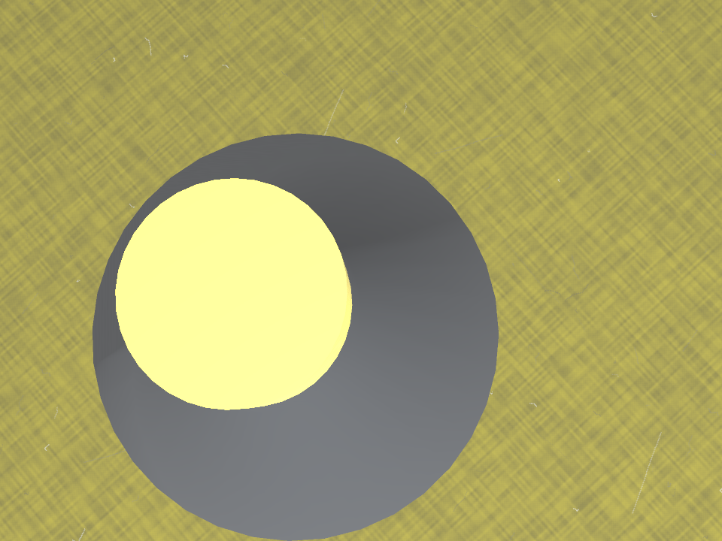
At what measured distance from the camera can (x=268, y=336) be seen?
114mm

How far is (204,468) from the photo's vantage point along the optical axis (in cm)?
16.4

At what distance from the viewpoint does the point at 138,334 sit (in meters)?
0.12

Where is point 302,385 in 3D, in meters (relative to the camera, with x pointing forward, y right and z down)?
(0.117, -0.008, 0.015)

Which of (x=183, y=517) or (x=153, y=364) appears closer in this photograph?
(x=153, y=364)

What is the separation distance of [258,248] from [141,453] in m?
0.08

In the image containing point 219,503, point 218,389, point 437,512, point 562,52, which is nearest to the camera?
point 218,389

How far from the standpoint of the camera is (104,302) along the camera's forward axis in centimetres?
18.6

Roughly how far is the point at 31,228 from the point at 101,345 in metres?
0.28

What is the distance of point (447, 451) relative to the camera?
18.3 cm

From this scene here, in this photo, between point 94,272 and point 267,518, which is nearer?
point 267,518

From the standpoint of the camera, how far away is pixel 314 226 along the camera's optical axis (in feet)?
0.38

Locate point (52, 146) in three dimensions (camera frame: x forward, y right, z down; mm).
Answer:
(441, -153, -62)

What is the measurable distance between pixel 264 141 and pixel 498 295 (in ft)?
0.82

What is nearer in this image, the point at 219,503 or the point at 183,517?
the point at 219,503

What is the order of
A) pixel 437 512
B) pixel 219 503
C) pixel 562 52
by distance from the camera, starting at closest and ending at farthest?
pixel 219 503 → pixel 437 512 → pixel 562 52

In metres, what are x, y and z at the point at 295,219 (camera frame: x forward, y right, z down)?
(0.116, -0.008, -0.007)

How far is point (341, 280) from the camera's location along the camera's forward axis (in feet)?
0.38

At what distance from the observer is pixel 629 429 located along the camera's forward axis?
1.362 feet

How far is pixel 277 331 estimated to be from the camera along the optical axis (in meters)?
0.11

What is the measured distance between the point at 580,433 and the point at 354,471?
27.5 centimetres

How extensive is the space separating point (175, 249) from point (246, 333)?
14 mm

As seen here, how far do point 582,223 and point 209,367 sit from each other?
0.34m
